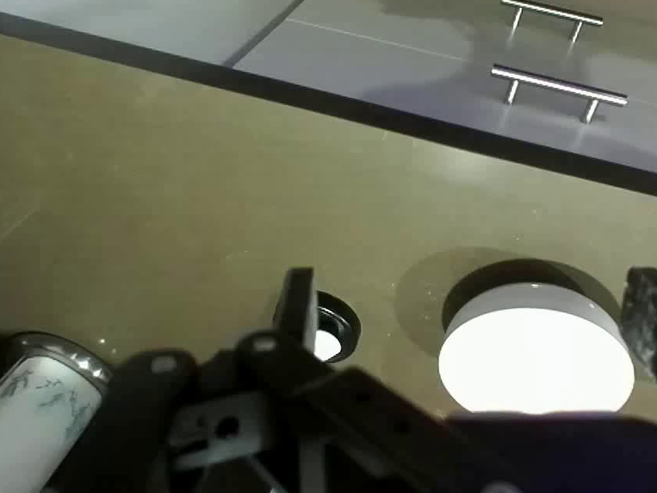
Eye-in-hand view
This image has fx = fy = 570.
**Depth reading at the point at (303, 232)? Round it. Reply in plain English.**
I'd say 55 centimetres.

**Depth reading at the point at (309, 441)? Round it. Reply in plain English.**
I'd say 10 centimetres.

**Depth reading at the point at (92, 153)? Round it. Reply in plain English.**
I'd say 57 centimetres.

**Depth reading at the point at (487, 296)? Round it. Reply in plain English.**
I'd say 49 centimetres.

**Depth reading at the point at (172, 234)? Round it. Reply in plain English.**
I'd say 60 centimetres.

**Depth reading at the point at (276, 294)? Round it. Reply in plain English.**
I'd say 62 centimetres.

